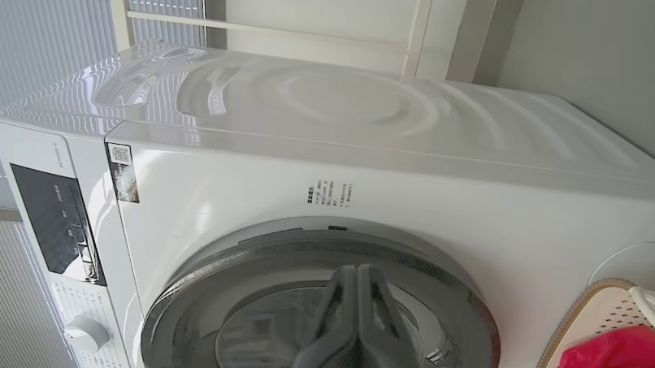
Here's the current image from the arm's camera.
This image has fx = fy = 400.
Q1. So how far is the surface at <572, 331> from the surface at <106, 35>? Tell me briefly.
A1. Straight line: 140.0 cm.

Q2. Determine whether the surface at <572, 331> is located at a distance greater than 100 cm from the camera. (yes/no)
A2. No

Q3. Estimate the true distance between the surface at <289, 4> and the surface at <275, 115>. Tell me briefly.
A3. Looks like 79.1 cm.

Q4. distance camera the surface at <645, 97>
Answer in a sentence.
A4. Its depth is about 56.6 cm.

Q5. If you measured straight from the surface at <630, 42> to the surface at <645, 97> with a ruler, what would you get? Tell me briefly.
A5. Straight line: 10.6 cm.

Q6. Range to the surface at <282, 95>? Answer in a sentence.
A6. It's 54.2 cm away.

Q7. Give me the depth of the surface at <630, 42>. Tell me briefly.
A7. 61.1 cm or so.

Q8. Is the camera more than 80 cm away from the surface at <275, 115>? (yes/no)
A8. No

